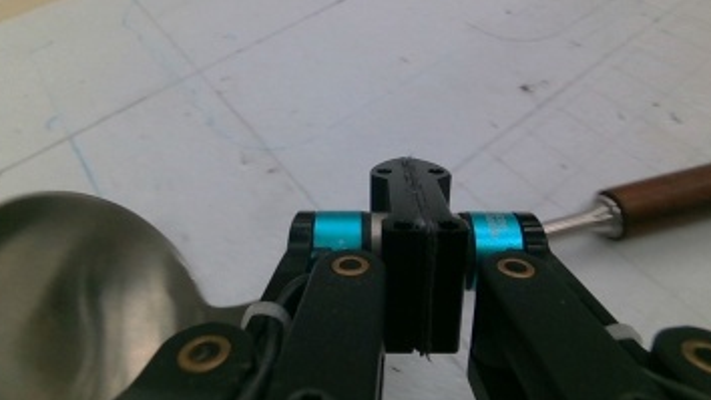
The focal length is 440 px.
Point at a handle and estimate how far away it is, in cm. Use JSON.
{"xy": [699, 191], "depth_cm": 14.2}
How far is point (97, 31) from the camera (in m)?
0.245
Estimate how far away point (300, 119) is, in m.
0.191
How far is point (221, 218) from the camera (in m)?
0.163
